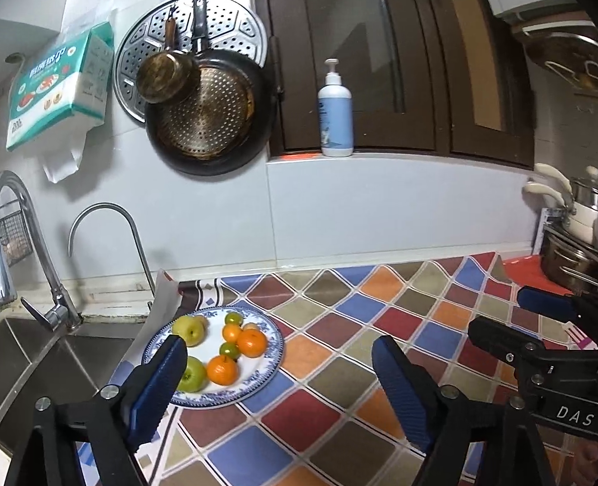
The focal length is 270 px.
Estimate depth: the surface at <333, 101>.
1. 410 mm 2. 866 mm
1

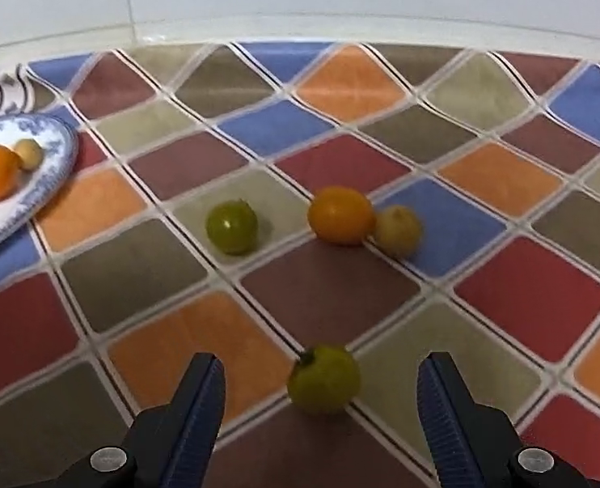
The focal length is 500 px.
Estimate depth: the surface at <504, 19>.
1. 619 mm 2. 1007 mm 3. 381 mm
3

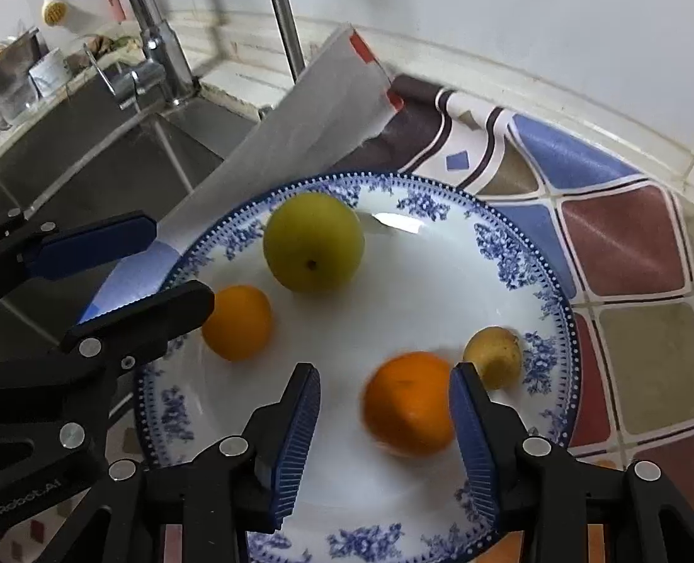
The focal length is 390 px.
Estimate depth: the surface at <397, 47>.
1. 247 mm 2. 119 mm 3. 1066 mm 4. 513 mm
1

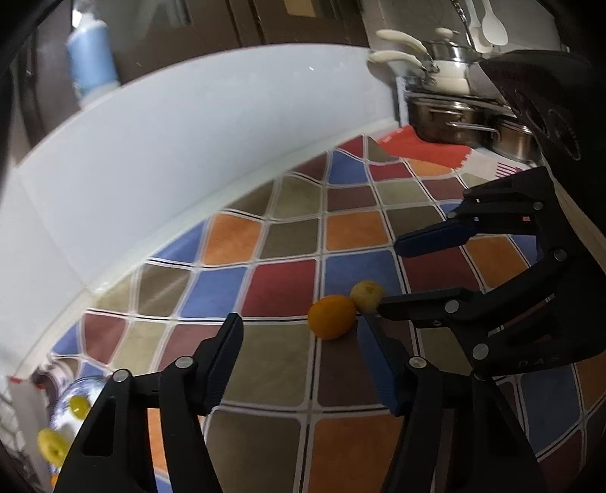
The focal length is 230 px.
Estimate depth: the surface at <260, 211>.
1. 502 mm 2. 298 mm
2

